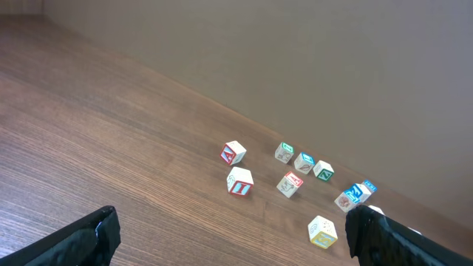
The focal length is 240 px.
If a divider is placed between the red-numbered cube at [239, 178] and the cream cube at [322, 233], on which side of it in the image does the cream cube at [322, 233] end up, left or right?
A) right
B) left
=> A
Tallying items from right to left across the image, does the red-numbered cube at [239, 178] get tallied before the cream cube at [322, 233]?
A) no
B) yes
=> A
